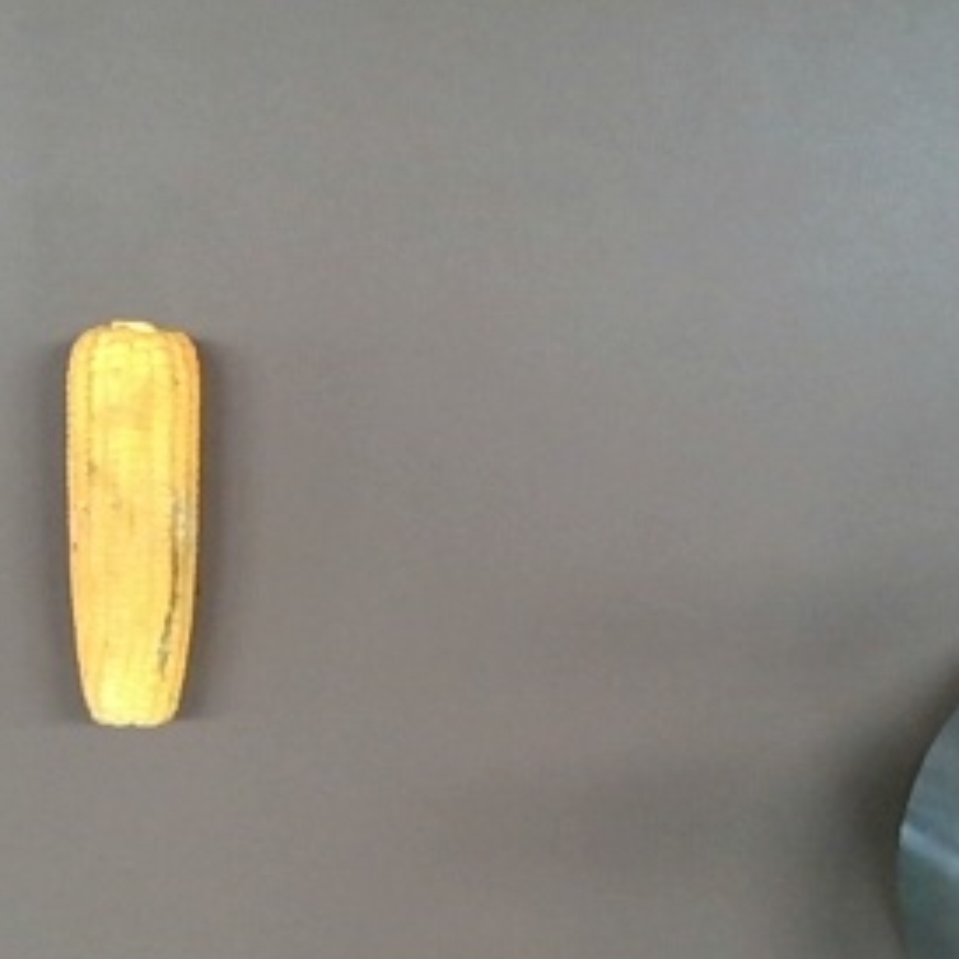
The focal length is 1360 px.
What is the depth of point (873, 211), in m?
0.542
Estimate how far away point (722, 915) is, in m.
0.600
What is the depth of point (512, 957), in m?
0.598
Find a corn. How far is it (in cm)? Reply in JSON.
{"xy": [131, 372], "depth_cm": 49.5}
